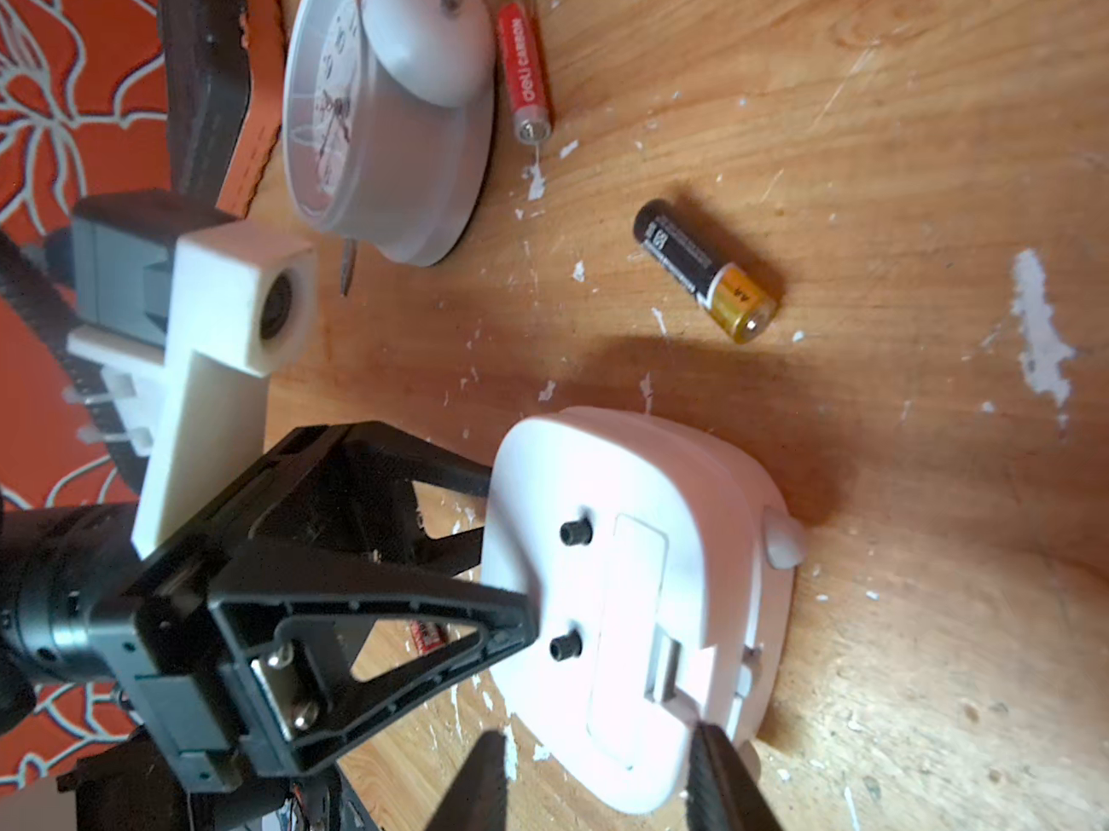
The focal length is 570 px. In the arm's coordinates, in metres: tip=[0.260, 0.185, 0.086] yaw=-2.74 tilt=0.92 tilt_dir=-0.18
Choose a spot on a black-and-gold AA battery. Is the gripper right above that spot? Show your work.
Black-and-gold AA battery: pixel (719, 284)
Where the gripper would land: (820, 649)
Gap right in the picture ~ -0.020 m
Gap up in the picture ~ 0.087 m
Picture right, in the arm's axes = (cos(yaw), sin(yaw)) = (cos(-2.74), sin(-2.74)) = (-0.920, -0.391)
Picture up, in the arm's axes = (-sin(yaw), cos(yaw)) = (0.391, -0.920)
Move = gap right * picture right + gap up * picture up = -0.020 * (-0.920, -0.391) + 0.087 * (0.391, -0.920) = (0.052, -0.072) m
Goal = tip + move = (0.260, 0.185) + (0.052, -0.072) = (0.312, 0.113) m
Distance to move = sqrt(0.052**2 + (-0.072)**2) = 0.089 m
Lined up (within 0.02 m)? 0.089 >= 0.02, so no
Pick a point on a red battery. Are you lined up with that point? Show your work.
Red battery: pixel (526, 77)
Where the gripper would land: (820, 649)
Gap right in the picture ~ -0.107 m
Gap up in the picture ~ 0.171 m
Picture right, in the arm's axes = (cos(yaw), sin(yaw)) = (cos(-2.74), sin(-2.74)) = (-0.920, -0.391)
Picture up, in the arm's axes = (-sin(yaw), cos(yaw)) = (0.391, -0.920)
Move = gap right * picture right + gap up * picture up = -0.107 * (-0.920, -0.391) + 0.171 * (0.391, -0.920) = (0.165, -0.115) m
Goal = tip + move = (0.260, 0.185) + (0.165, -0.115) = (0.425, 0.070) m
Distance to move = sqrt(0.165**2 + (-0.115)**2) = 0.201 m
Lined up (within 0.02 m)? 0.201 >= 0.02, so no
